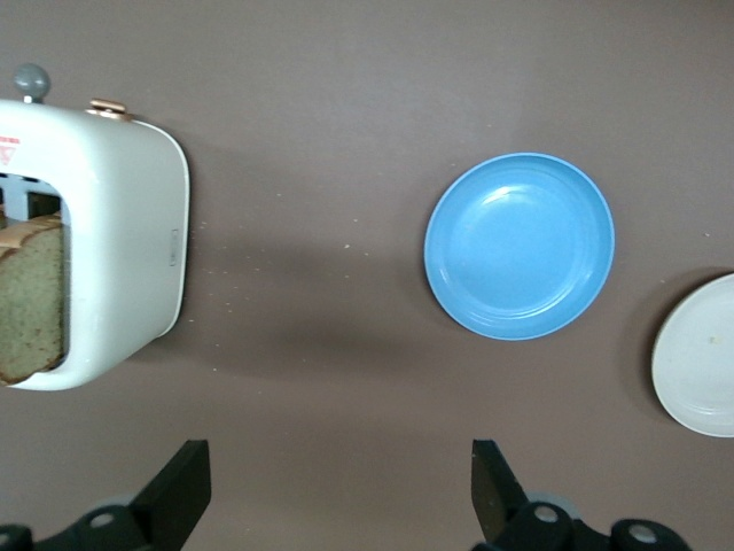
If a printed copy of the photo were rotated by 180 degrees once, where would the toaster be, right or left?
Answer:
right
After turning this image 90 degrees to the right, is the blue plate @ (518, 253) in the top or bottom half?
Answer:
bottom
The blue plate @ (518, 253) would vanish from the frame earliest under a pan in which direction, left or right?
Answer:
left
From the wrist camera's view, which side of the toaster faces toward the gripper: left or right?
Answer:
right
